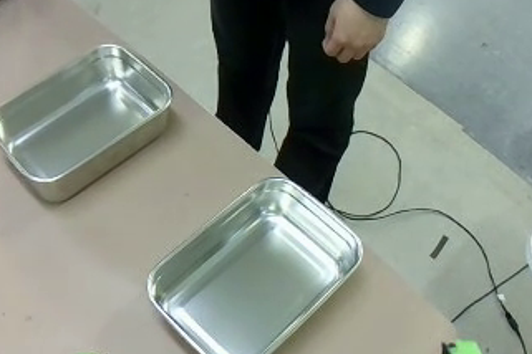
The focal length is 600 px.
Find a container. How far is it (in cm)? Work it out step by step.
Location: (252, 277)
Edges: (186, 339), (320, 205)
Size in pixels = sqrt((320 - 186)**2 + (339 - 205)**2) = 190 px
Real size ~ 18.2 cm
Distance = focal length * real size / size in pixels = 600 * 18.2 / 190 = 57.5 cm
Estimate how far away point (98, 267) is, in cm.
58.4
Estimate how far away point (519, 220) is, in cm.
172.0
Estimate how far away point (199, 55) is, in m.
2.02
